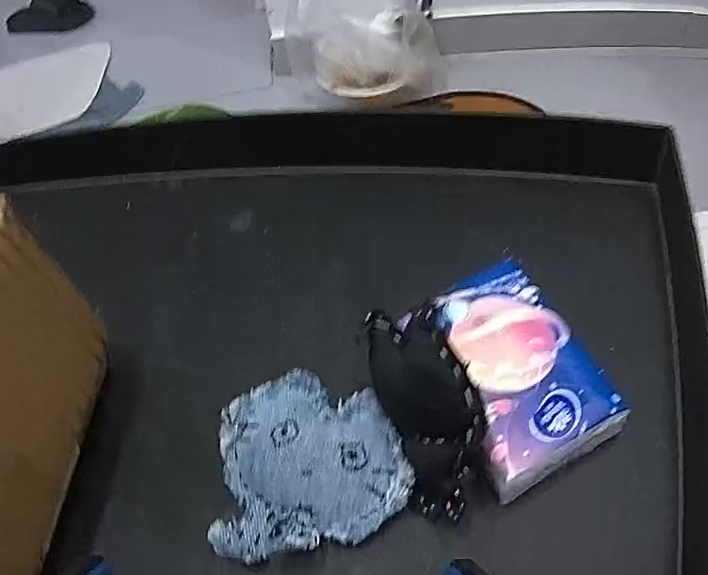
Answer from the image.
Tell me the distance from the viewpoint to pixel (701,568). The camera is 177 mm from pixel (701,568).
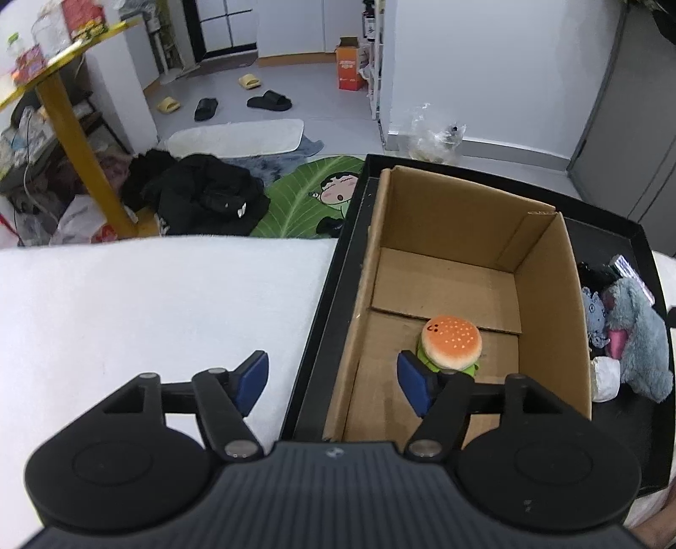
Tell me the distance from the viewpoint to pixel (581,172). The camera is 1015 mm from pixel (581,172).
